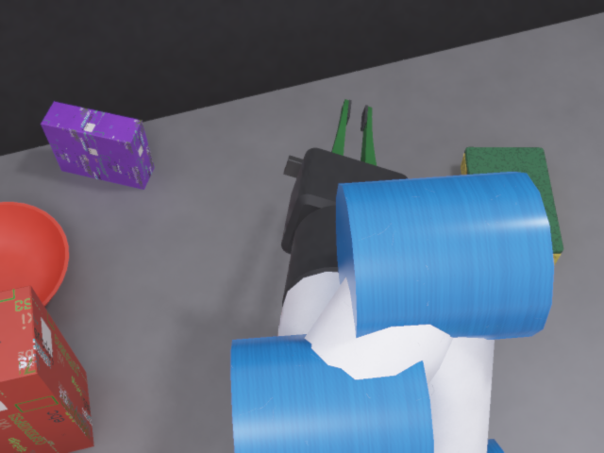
How far does the box seen at (99, 144) lie from the point of view of this shot in centimetres? Leave out the unit.

68.4

From where the camera stands, is the surface at (286, 430) or the surface at (209, 258) closer?

surface at (286, 430)

What distance is the surface at (410, 79) from the camera at in centimetres? Leave out the unit.

80.4

